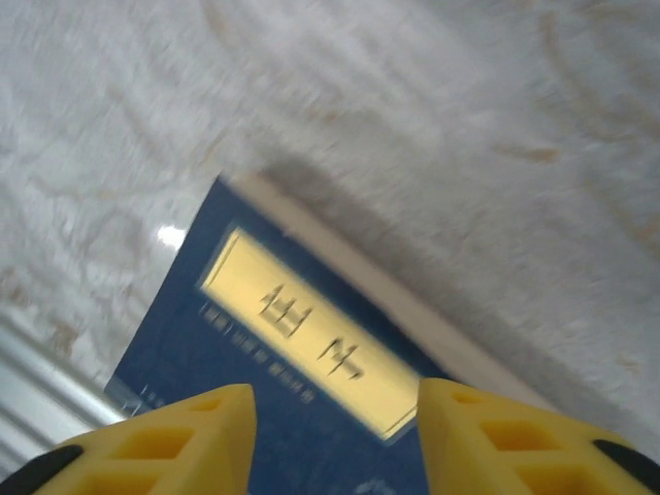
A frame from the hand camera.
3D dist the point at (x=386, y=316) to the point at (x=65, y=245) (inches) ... 6.4
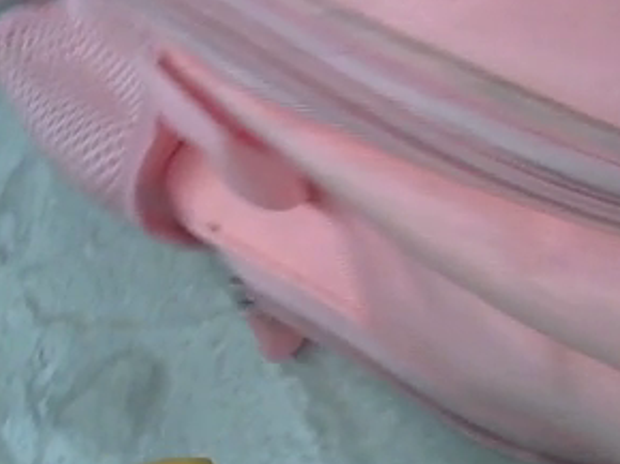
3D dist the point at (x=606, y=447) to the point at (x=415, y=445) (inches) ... 3.6
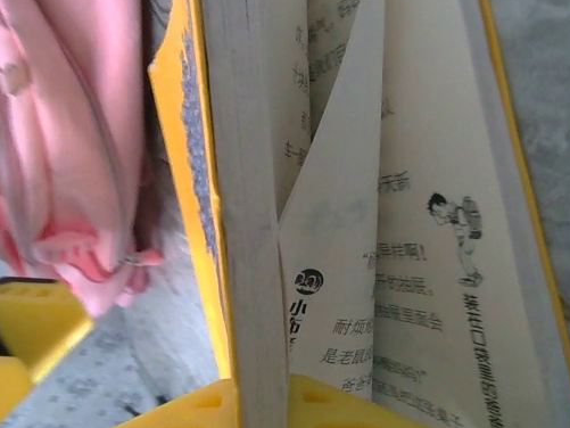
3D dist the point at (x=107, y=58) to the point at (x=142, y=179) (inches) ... 4.5
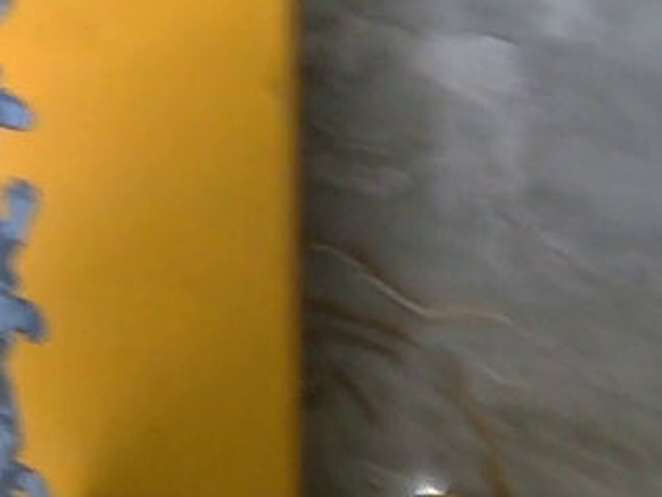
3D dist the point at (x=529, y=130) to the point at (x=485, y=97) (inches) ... 0.2
